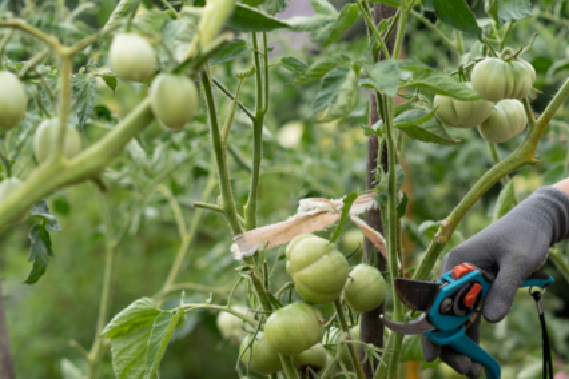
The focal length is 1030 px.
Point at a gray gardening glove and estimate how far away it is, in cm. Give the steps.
Location: (512, 255)
Edge pixels: (442, 359), (556, 188)
Apparent span = √((556 - 442)² + (359 - 188)²) = 206 px
True span ≈ 21.3 cm
Distance from the camera = focal length × true span / apparent span = 1030 × 21.3 / 206 = 106.5 cm
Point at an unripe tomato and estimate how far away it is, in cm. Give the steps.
Location: (317, 268)
Edge pixels: (299, 236), (333, 299)
Apparent span = √((333 - 299)² + (299 - 236)²) = 72 px
True span ≈ 6.3 cm
Distance from the camera = focal length × true span / apparent span = 1030 × 6.3 / 72 = 90.1 cm
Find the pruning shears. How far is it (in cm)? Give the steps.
Location: (454, 311)
Edge pixels: (384, 322), (552, 283)
Apparent span = √((552 - 384)² + (322 - 283)²) = 172 px
True span ≈ 16.7 cm
Distance from the camera = focal length × true span / apparent span = 1030 × 16.7 / 172 = 100.0 cm
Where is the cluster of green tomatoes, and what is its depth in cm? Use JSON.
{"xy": [313, 354], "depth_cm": 98.5}
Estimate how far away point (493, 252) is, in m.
1.071
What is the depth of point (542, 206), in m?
1.107
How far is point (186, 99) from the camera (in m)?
0.747
